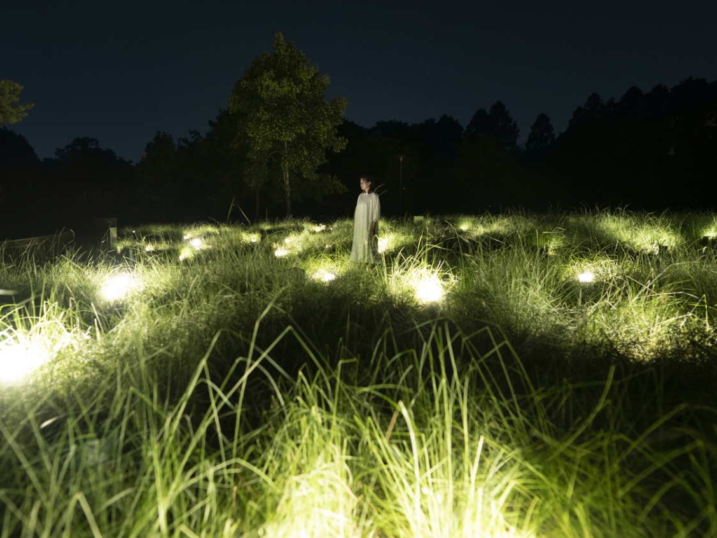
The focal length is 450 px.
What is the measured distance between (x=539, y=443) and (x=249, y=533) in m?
1.11

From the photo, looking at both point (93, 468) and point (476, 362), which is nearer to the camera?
point (93, 468)

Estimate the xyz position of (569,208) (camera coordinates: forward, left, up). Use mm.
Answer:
(26544, -12054, 3459)

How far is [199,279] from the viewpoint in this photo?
12.0ft

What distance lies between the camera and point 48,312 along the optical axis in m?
2.57

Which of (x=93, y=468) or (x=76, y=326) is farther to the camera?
(x=76, y=326)

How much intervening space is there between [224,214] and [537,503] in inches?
1081

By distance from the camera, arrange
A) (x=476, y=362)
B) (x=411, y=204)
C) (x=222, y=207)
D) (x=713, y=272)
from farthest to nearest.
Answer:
(x=411, y=204), (x=222, y=207), (x=713, y=272), (x=476, y=362)

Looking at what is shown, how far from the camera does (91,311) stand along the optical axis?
3.43m

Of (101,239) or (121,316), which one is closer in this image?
(121,316)

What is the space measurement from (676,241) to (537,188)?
28.3m

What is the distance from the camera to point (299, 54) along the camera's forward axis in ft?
48.4

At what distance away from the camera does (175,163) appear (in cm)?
2548

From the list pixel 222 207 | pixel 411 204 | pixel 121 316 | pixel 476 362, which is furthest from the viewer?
pixel 411 204

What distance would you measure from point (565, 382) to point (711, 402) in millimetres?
873

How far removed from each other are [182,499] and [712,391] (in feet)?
7.66

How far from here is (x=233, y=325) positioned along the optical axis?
2761mm

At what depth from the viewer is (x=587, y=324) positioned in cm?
282

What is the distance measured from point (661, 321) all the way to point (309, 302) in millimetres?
2256

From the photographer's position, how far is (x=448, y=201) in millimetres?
31454

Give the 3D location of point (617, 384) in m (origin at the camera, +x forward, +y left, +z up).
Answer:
(2.03, -1.13, -0.51)

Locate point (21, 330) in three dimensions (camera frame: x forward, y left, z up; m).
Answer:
(2.31, 1.78, -0.32)

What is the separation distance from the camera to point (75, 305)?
3589mm
